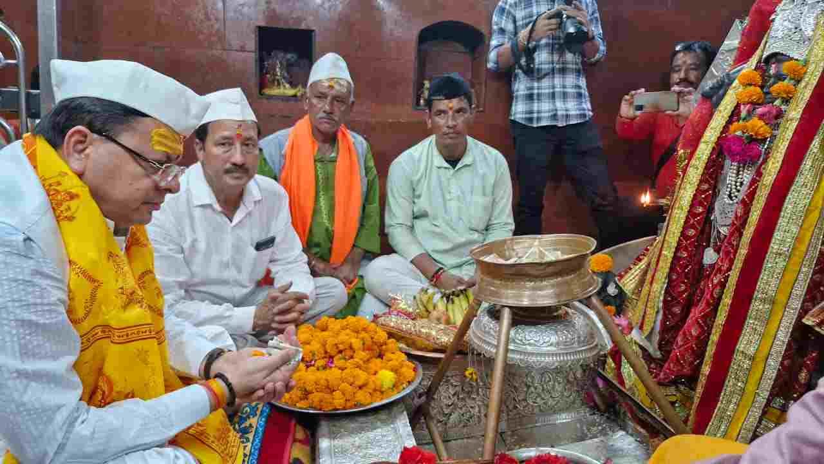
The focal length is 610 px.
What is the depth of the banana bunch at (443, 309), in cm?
341.8
